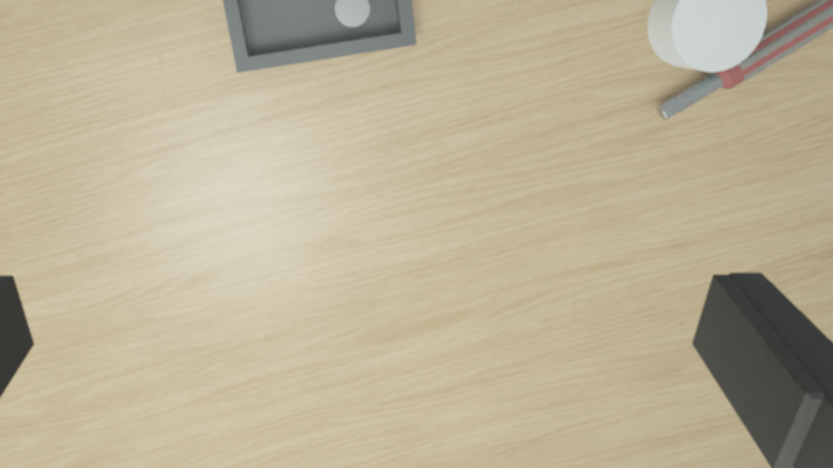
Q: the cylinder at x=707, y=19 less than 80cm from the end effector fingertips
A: yes
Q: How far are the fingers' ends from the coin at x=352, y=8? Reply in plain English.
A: That's about 28.5cm.
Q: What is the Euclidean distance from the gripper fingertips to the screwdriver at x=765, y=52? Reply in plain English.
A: 36.4cm.
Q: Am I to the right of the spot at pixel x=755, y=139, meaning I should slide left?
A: no
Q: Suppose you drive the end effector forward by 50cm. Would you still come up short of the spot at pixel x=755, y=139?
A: no
